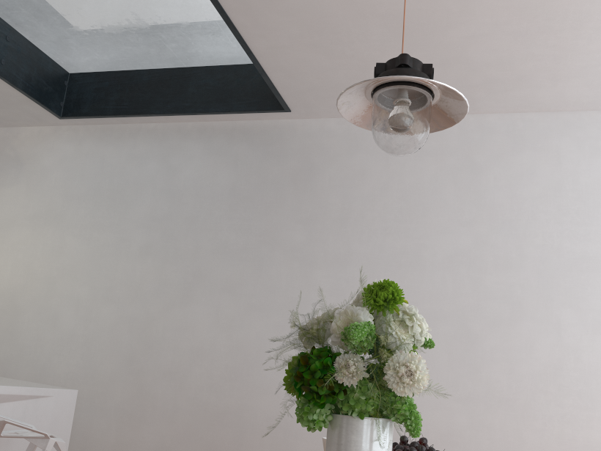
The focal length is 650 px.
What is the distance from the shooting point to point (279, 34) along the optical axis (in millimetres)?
2964

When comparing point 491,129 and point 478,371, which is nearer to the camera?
point 478,371

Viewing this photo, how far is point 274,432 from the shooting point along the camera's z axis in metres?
3.37

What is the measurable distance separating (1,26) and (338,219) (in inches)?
84.2

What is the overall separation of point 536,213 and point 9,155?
3.31 m

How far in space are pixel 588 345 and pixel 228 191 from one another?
211cm

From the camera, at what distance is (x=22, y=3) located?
3488 millimetres

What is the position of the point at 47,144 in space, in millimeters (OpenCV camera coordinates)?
(-1642, -522, 4288)

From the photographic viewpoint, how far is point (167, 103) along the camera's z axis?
3.95 meters

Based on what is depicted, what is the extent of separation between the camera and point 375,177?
3597 millimetres

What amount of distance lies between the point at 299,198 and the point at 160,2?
1254 millimetres

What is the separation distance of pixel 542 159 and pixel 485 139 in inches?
12.4

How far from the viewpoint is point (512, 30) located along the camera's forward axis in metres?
2.74

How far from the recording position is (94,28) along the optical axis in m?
3.67

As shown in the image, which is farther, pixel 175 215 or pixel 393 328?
pixel 175 215

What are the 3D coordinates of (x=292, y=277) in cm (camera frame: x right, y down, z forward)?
(-4, 29, 357)

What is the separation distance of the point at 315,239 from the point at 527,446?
150cm

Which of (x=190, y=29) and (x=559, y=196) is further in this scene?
(x=190, y=29)

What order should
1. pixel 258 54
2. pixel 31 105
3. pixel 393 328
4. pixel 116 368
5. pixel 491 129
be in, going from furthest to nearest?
pixel 31 105 > pixel 116 368 > pixel 491 129 > pixel 258 54 > pixel 393 328

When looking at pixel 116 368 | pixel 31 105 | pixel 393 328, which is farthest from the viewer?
pixel 31 105

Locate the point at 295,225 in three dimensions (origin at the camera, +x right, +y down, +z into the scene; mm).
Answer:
(-30, 0, 3654)

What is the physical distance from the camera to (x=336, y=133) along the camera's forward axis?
374cm

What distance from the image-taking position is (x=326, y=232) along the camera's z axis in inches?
141
